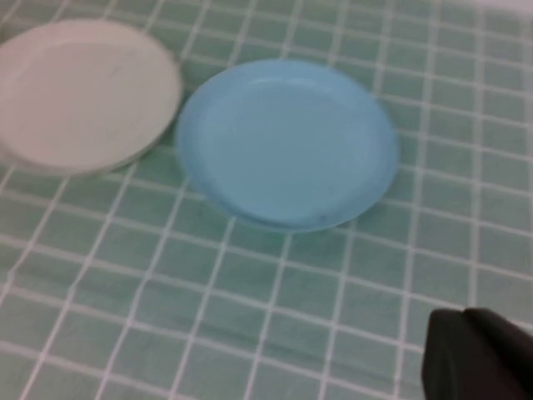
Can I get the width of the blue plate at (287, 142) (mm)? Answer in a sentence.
To fit around the blue plate at (287, 142), the fingers should spread 199 mm.
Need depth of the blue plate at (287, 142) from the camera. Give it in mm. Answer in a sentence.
Along the camera's viewing axis, the blue plate at (287, 142) is 456 mm out.
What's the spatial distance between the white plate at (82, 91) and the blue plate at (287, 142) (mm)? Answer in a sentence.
The 3D distance between the white plate at (82, 91) and the blue plate at (287, 142) comes to 195 mm.
